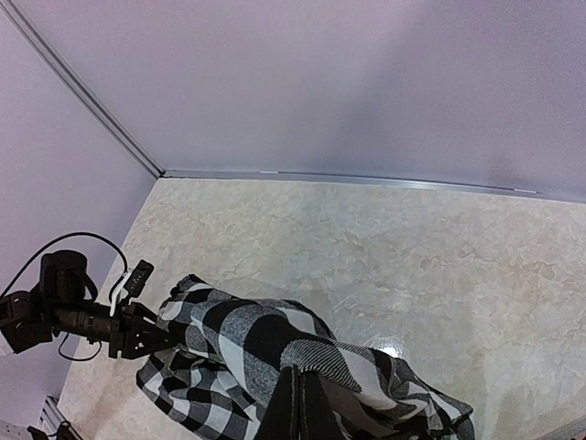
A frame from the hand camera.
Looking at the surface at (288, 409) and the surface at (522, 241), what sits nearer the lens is the surface at (288, 409).
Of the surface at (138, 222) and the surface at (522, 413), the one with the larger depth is the surface at (138, 222).
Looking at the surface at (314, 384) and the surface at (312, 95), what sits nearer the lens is the surface at (314, 384).
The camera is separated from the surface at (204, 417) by four hundred twenty-six millimetres.
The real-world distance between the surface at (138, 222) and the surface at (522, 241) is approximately eight hundred fifty-four millimetres.
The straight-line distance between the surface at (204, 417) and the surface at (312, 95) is five hundred forty-four millimetres.
